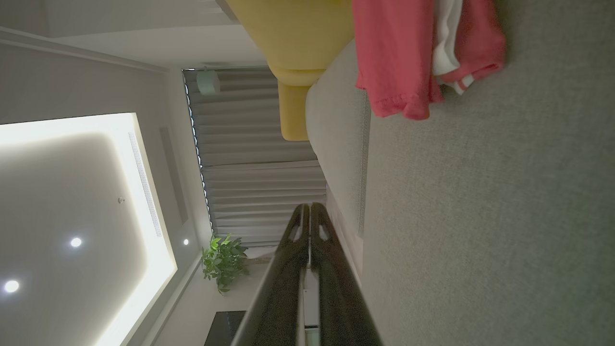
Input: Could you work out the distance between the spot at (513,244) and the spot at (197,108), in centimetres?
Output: 407
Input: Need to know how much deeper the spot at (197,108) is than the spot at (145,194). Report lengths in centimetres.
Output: 52
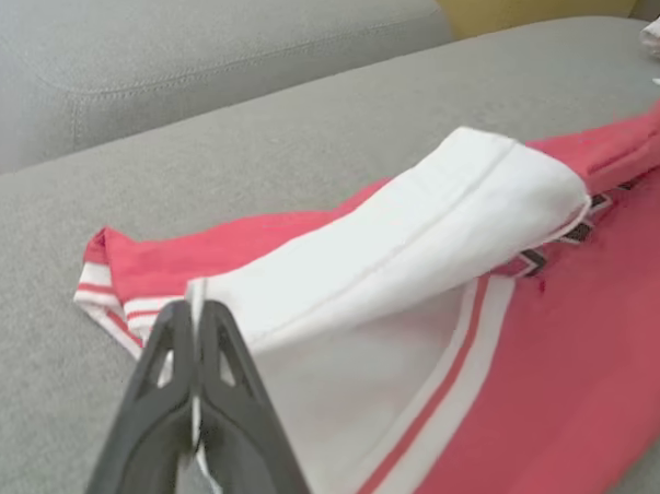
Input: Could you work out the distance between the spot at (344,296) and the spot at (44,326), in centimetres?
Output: 13
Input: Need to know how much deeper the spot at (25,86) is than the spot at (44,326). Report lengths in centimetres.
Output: 30
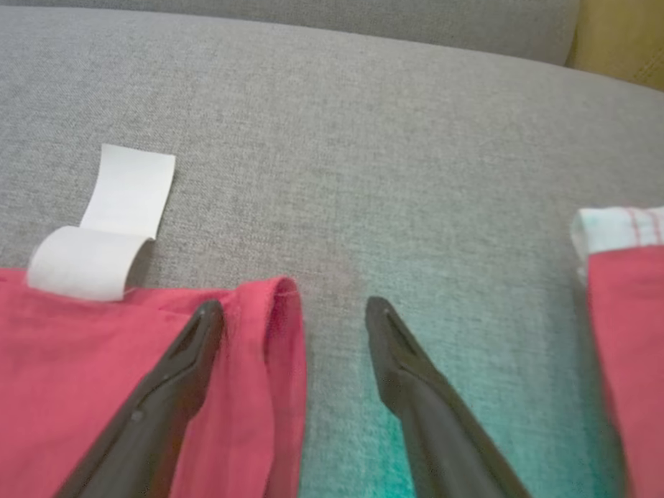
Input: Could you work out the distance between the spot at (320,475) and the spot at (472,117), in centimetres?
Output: 15
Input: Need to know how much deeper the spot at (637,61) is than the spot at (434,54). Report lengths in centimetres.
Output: 13
